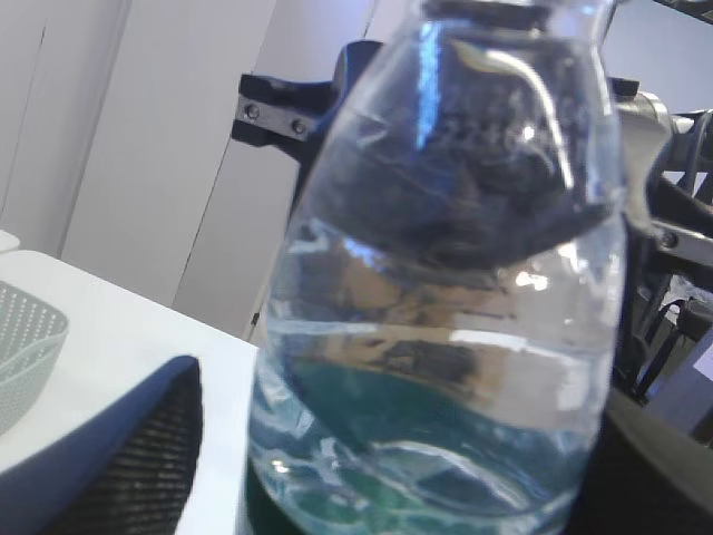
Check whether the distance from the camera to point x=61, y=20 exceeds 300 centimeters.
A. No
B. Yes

A

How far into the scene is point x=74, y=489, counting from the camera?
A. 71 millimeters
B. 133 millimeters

A

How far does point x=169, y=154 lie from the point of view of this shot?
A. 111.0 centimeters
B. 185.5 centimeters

B

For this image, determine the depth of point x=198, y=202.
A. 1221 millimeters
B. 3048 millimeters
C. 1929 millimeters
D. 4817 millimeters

C

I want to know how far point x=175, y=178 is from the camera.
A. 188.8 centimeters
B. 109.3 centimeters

A

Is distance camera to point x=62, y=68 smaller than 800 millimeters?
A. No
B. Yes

A

